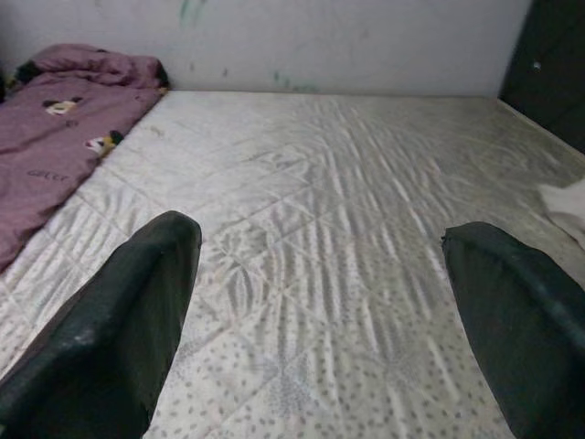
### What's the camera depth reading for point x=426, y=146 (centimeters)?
Estimated at 106.4 cm.

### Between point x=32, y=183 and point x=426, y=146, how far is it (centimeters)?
Best guess: 98.9 cm.

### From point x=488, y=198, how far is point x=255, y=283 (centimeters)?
Best guess: 59.1 cm.

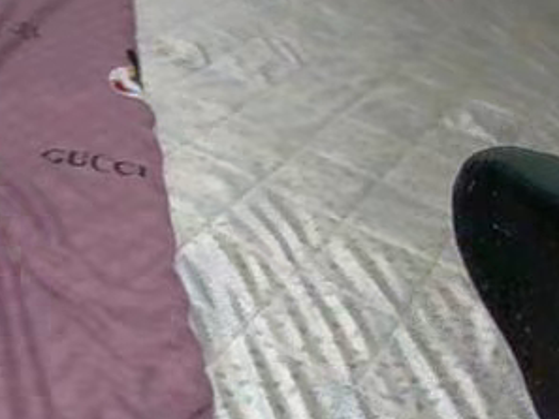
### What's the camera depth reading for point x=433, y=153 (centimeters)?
Estimated at 94.2 cm.

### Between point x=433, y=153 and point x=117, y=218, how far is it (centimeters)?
Best guess: 42.3 cm.

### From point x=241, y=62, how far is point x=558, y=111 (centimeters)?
Best guess: 44.5 cm.

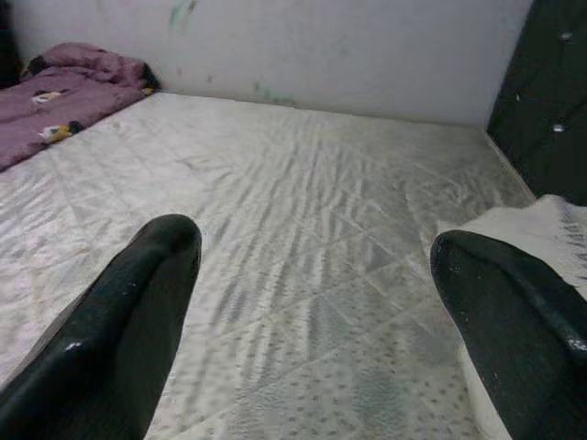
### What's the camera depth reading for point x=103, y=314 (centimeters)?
Estimated at 6.1 cm.

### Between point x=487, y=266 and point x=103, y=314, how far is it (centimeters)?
Best guess: 7.4 cm.

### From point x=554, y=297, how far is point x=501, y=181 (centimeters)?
Best guess: 109.1 cm.

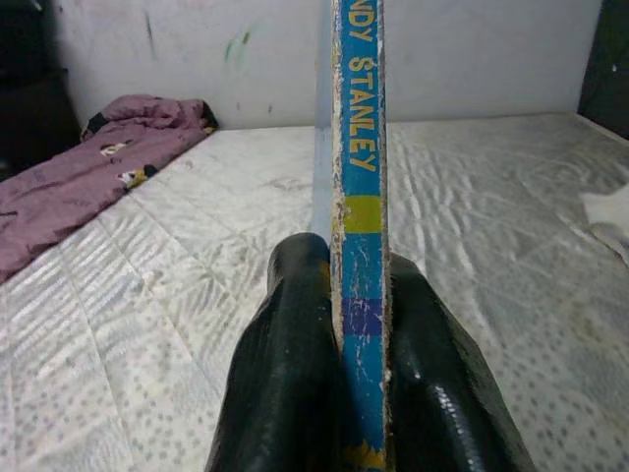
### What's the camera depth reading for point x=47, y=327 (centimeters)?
Estimated at 59.6 cm.

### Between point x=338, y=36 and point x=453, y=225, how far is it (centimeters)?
Best guess: 72.2 cm.

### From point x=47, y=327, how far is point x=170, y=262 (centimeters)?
Best guess: 20.8 cm.

